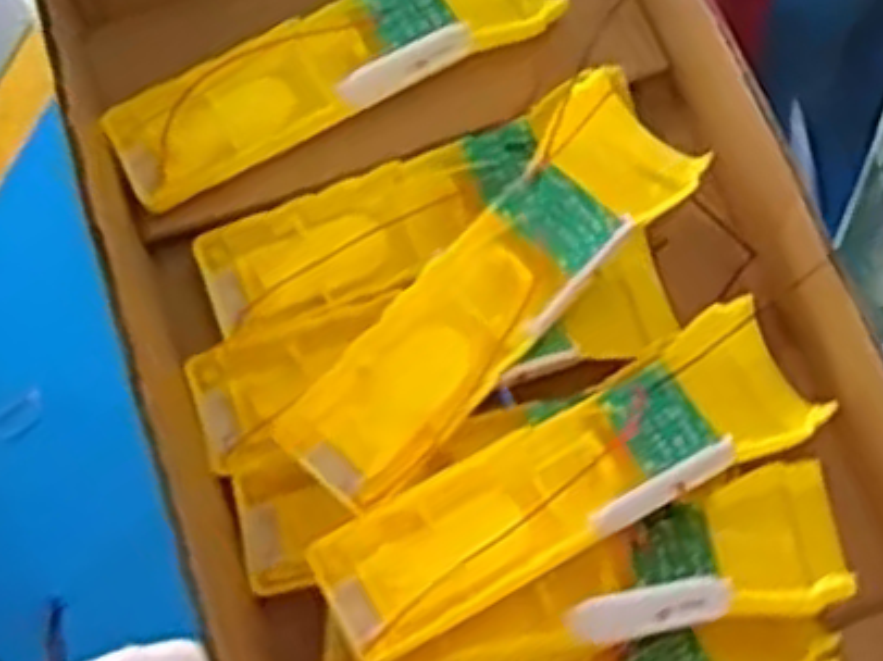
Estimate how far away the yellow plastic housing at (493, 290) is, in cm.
44.1
